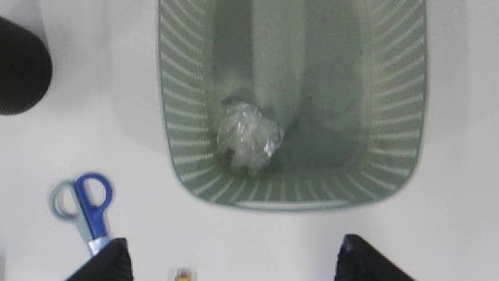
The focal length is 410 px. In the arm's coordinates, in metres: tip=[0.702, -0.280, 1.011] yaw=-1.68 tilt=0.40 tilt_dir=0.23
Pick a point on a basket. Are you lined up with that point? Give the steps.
Basket: at (386, 110)
Going straight down, the gripper lands at: (261, 186)
Error right in the picture ≈ 0.088 m
Error up in the picture ≈ 0.053 m
Picture right, in the arm's axes = (cos(yaw), sin(yaw)) = (cos(-1.68), sin(-1.68)) = (-0.109, -0.994)
Picture up, in the arm's axes = (-sin(yaw), cos(yaw)) = (0.994, -0.109)
Move = error right × picture right + error up × picture up = 0.088 × (-0.109, -0.994) + 0.053 × (0.994, -0.109) = (0.043, -0.093) m
Target = tip + move = (0.702, -0.280) + (0.043, -0.093) = (0.745, -0.373) m
Distance to move = √(0.043² + (-0.093)²) = 0.102 m
Lined up (within 0.02 m)? 0.102 ≥ 0.02, so no
